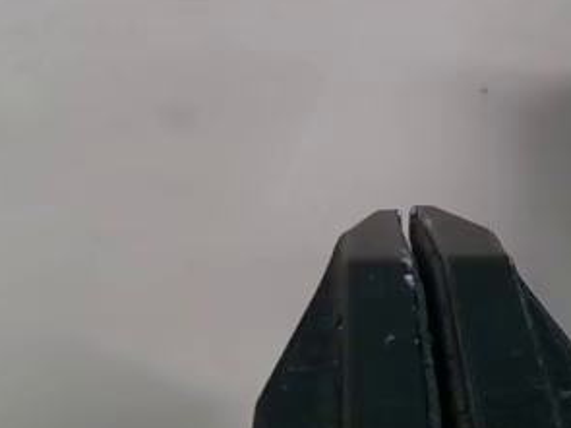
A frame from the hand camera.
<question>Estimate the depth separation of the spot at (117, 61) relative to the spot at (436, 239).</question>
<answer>0.094 m</answer>
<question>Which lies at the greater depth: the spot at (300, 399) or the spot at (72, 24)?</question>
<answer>the spot at (72, 24)</answer>
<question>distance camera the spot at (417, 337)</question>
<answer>0.068 m</answer>
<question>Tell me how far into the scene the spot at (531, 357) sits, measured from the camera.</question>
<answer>0.065 m</answer>
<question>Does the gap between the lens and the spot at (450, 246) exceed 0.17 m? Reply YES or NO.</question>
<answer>NO</answer>
